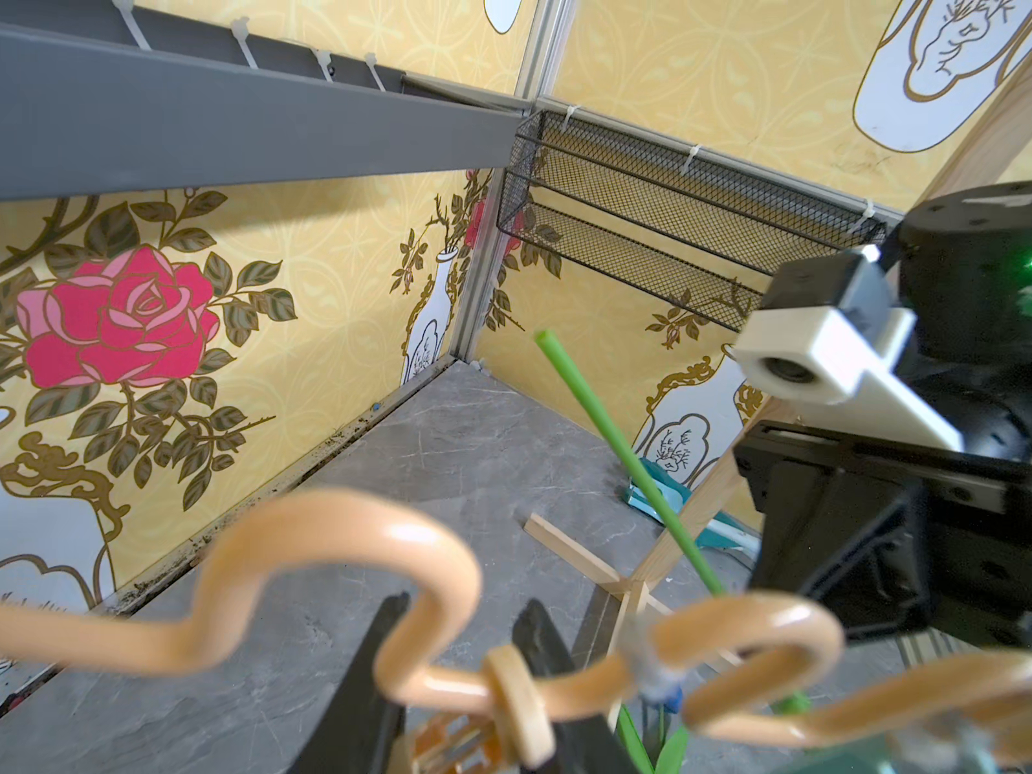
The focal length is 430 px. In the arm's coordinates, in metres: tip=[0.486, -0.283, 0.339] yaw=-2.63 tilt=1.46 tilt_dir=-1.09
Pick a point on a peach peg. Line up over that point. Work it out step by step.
Peach peg: pixel (518, 706)
Going straight down, the gripper lands: below the picture
Gap right in the picture ~ 0.005 m
Gap up in the picture ~ -0.024 m (measured parallel to the ground, though from here the point appears above the landing spot)
Picture right, in the arm's axes = (cos(yaw), sin(yaw)) = (cos(-2.63), sin(-2.63)) = (-0.872, -0.490)
Picture up, in the arm's axes = (-sin(yaw), cos(yaw)) = (0.490, -0.872)
Move = gap right * picture right + gap up * picture up = 0.005 * (-0.872, -0.490) + (-0.024) * (0.490, -0.872) = (-0.016, 0.018) m
Goal = tip + move = (0.486, -0.283) + (-0.016, 0.018) = (0.470, -0.265) m
Length of the move = sqrt((-0.016)**2 + 0.018**2) = 0.024 m
Lined up before the move (within 0.02 m)? 0.024 >= 0.02, so no
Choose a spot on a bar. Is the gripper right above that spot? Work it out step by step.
Bar: pixel (421, 584)
Going straight down, the gripper lands: below the picture
Gap right in the picture ~ -0.013 m
Gap up in the picture ~ -0.018 m (measured parallel to the ground, though from here the point appears above the landing spot)
Picture right, in the arm's axes = (cos(yaw), sin(yaw)) = (cos(-2.63), sin(-2.63)) = (-0.872, -0.490)
Picture up, in the arm's axes = (-sin(yaw), cos(yaw)) = (0.490, -0.872)
Move = gap right * picture right + gap up * picture up = -0.013 * (-0.872, -0.490) + (-0.018) * (0.490, -0.872) = (0.003, 0.022) m
Goal = tip + move = (0.486, -0.283) + (0.003, 0.022) = (0.489, -0.261) m
Length of the move = sqrt(0.003**2 + 0.022**2) = 0.022 m
Lined up (within 0.02 m)? 0.022 >= 0.02, so no
